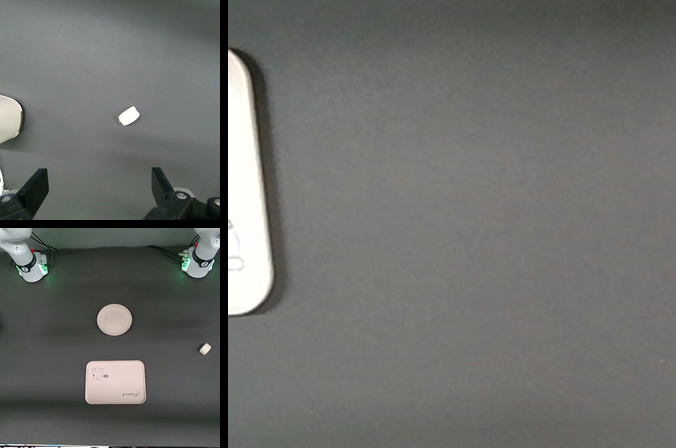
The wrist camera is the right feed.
Find the distance between the spot at <346, 373> and the camera. About 671 mm
Camera distance of the spot at <320, 154>? About 670 mm
If you stretched a string from the spot at <396, 427> straight to the spot at <346, 373>, how long would it be? About 61 mm
depth from camera for the spot at <475, 20> About 623 mm
